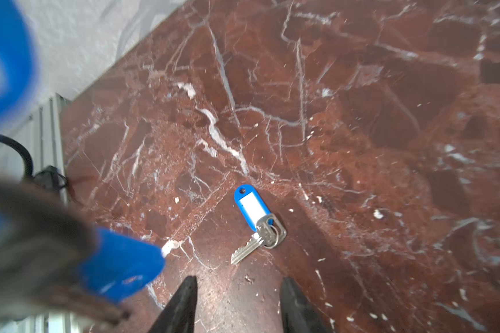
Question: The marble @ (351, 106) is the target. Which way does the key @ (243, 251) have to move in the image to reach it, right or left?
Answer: right

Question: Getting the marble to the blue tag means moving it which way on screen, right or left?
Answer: left

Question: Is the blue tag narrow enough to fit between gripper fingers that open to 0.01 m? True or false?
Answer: false

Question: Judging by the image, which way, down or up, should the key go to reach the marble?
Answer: up

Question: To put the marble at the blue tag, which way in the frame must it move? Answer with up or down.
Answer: down

